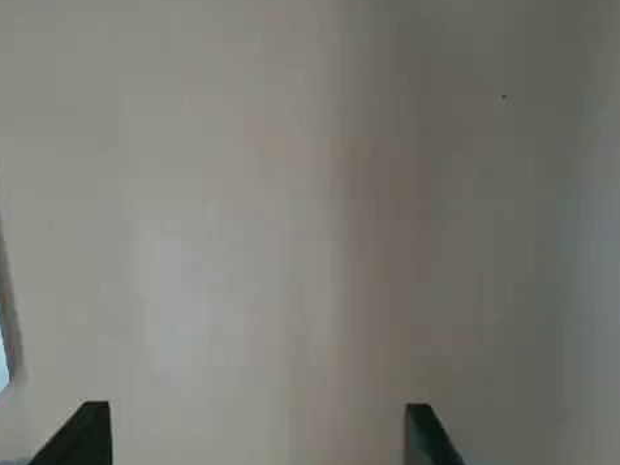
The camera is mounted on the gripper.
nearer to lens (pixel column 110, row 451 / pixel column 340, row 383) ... pixel column 110, row 451
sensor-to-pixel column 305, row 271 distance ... 58.5 cm
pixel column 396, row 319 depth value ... 59.7 cm
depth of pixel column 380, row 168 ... 57.4 cm
